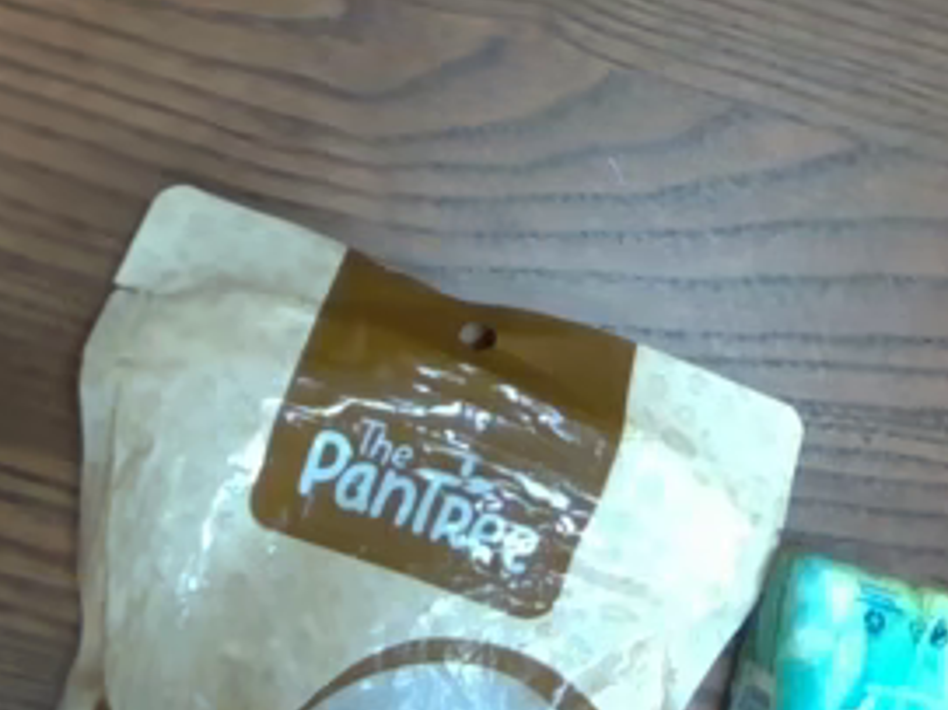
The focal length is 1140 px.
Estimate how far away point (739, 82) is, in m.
0.28
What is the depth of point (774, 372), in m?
0.27
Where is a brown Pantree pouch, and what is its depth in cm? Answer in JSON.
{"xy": [435, 498], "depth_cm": 23.0}
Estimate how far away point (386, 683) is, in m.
0.22
